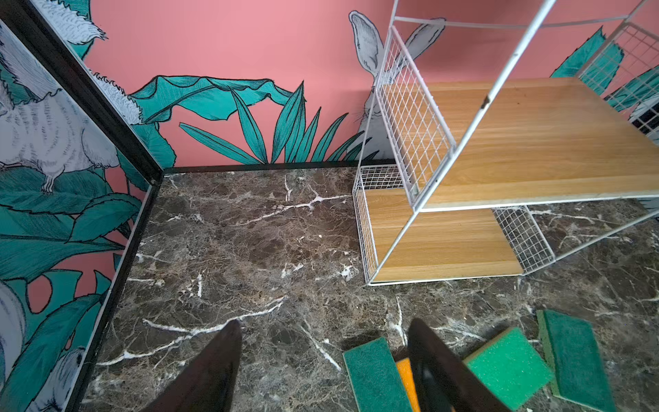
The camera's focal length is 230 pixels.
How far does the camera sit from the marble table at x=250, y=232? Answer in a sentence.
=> The marble table at x=250, y=232 sits about 0.474 m away.
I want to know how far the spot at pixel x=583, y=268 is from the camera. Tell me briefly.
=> Somewhere near 0.452 m.
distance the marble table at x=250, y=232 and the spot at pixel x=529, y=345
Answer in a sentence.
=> I'd say 0.509 m.
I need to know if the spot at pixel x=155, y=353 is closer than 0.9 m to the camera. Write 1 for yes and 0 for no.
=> 1
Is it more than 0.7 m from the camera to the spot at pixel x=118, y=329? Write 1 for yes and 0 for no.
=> 0
